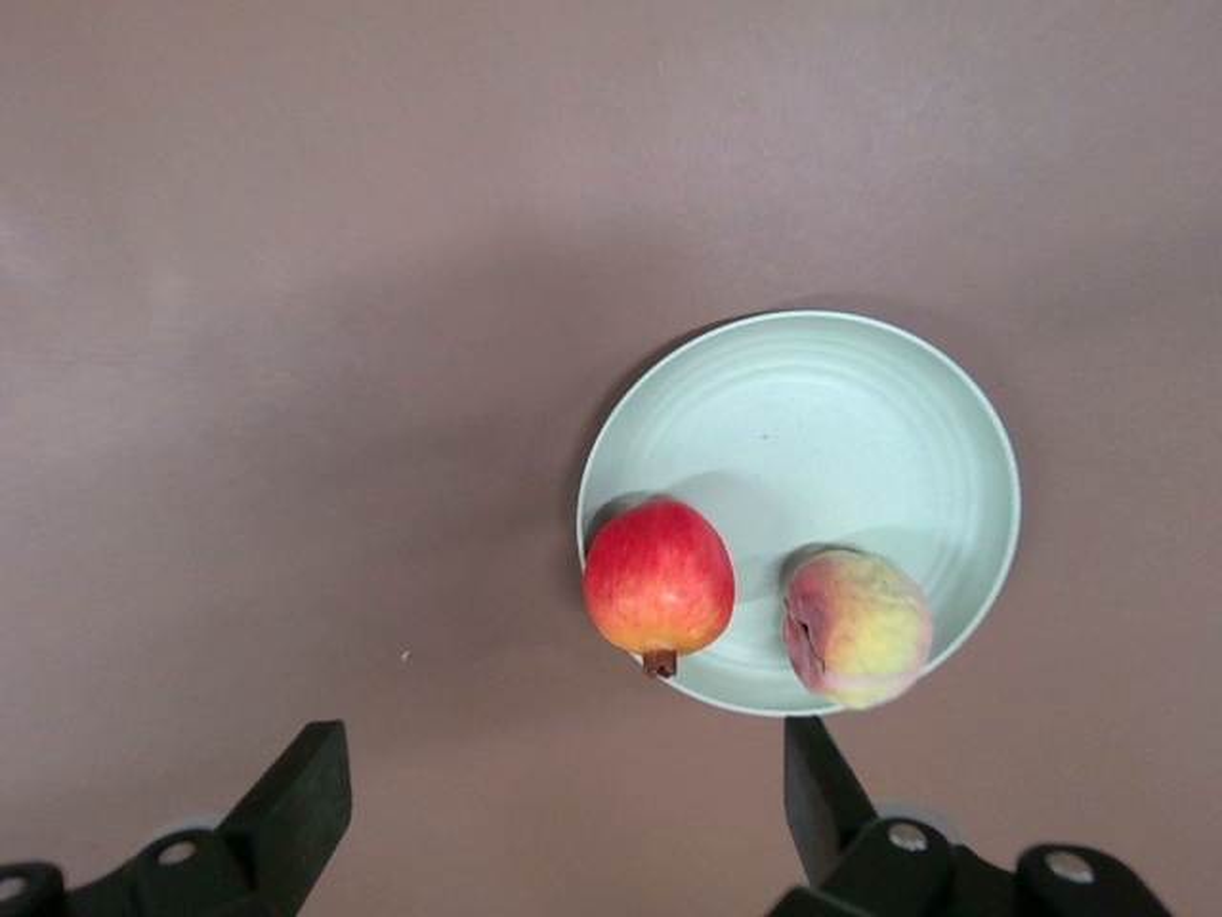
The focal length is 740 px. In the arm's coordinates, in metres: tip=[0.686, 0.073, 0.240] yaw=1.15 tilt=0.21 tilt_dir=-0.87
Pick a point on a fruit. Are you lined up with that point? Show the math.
Fruit: at (659, 579)
Spot straight below the gripper: (630, 442)
Offset right in the picture ≈ 0.017 m
Offset up in the picture ≈ -0.052 m
Picture right, in the arm's axes = (cos(yaw), sin(yaw)) = (cos(1.15), sin(1.15)) = (0.408, 0.913)
Picture up, in the arm's axes = (-sin(yaw), cos(yaw)) = (-0.913, 0.408)
Move = offset right × picture right + offset up × picture up = 0.017 × (0.408, 0.913) + (-0.052) × (-0.913, 0.408) = (0.054, -0.006) m
New position = tip + move = (0.686, 0.073) + (0.054, -0.006) = (0.740, 0.067) m
Distance to move = √(0.054² + (-0.006)²) = 0.054 m
Lined up (within 0.02 m)? 0.054 ≥ 0.02, so no
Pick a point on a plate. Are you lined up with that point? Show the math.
Plate: at (841, 430)
Spot straight below the gripper: (630, 442)
Offset right in the picture ≈ 0.109 m
Offset up in the picture ≈ 0.005 m
Picture right, in the arm's axes = (cos(yaw), sin(yaw)) = (cos(1.15), sin(1.15)) = (0.408, 0.913)
Picture up, in the arm's axes = (-sin(yaw), cos(yaw)) = (-0.913, 0.408)
Move = offset right × picture right + offset up × picture up = 0.109 × (0.408, 0.913) + 0.005 × (-0.913, 0.408) = (0.040, 0.102) m
New position = tip + move = (0.686, 0.073) + (0.040, 0.102) = (0.726, 0.175) m
Distance to move = √(0.040² + 0.102²) = 0.110 m
Lined up (within 0.02 m)? 0.110 ≥ 0.02, so no
